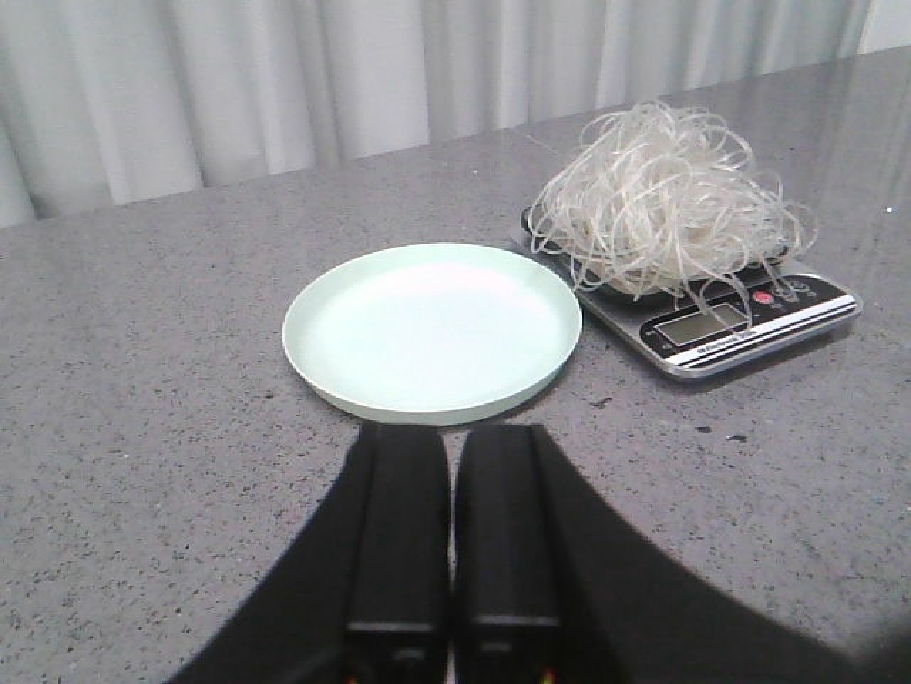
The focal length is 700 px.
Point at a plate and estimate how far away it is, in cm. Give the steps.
Position in the image: (444, 334)
Endpoints: (282, 334), (578, 334)
Span in pixels = 578 − 282 = 296 px
Real span ≈ 18.0 cm
Distance from the camera = focal length × real span / span in pixels = 700 × 18.0 / 296 = 42.6 cm
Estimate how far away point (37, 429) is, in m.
0.395
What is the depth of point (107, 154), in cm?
63.9
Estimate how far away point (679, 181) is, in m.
0.407
